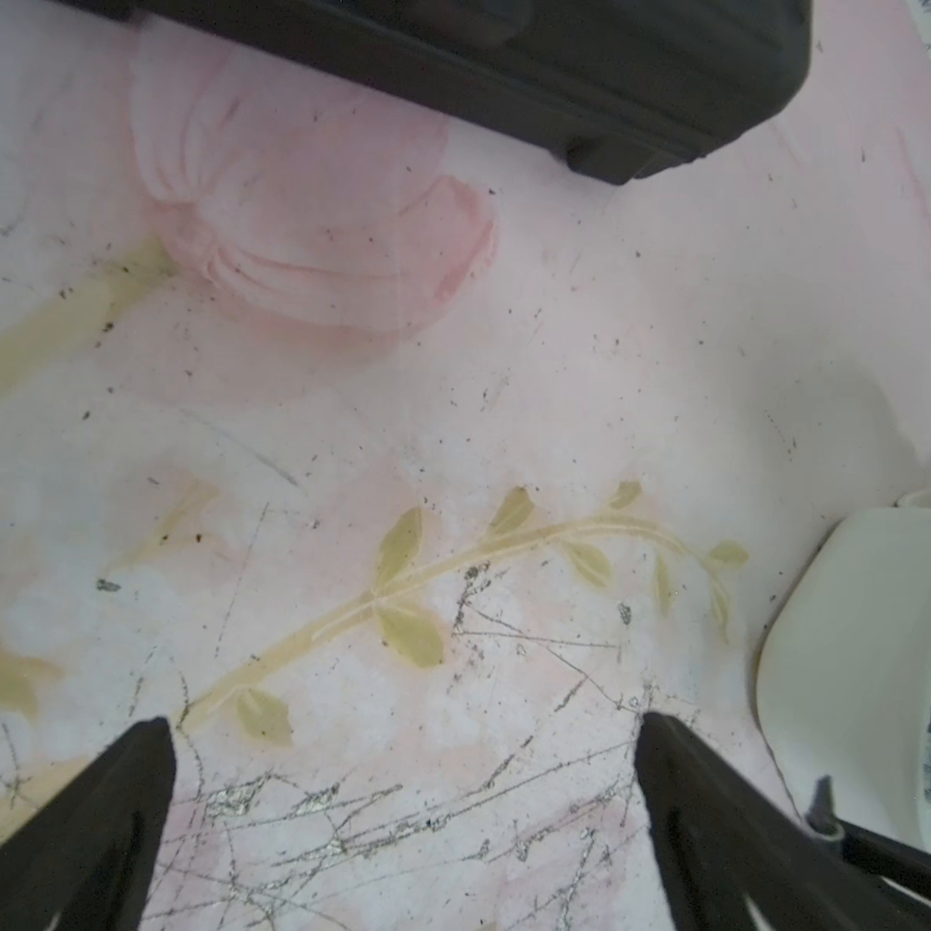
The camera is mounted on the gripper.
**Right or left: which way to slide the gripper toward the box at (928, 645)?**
Right

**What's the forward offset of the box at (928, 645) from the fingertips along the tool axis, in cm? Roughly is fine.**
Roughly 8 cm

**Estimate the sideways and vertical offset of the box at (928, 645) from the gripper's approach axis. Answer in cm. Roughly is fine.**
20 cm right, 6 cm down

